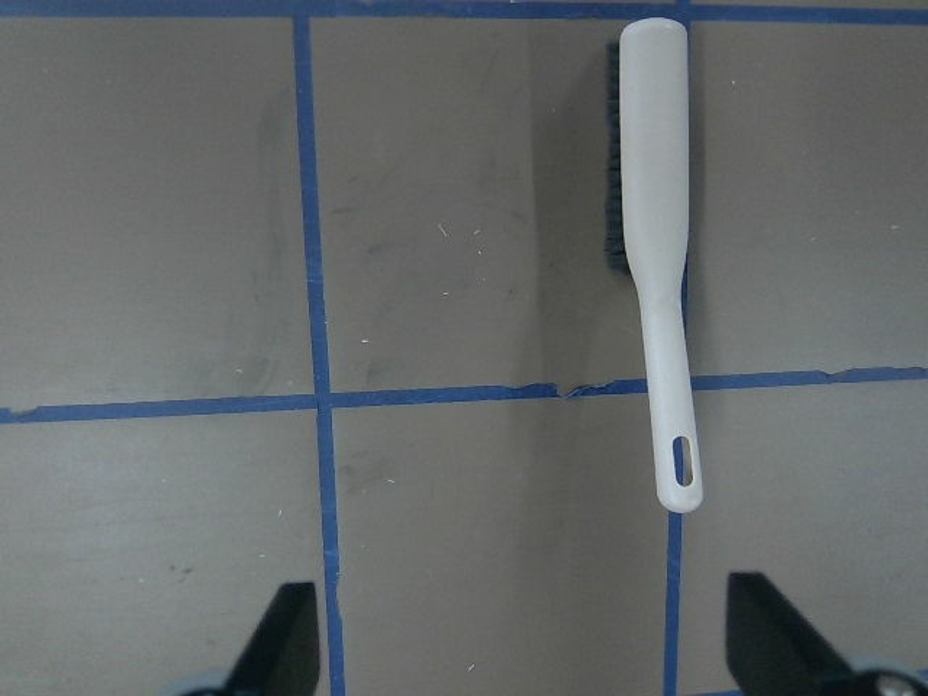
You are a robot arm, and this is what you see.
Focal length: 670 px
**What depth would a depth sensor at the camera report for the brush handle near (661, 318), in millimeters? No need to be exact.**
around 387 millimeters

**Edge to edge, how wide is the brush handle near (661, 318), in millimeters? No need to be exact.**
around 23 millimeters

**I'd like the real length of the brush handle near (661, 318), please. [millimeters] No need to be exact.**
around 120 millimeters

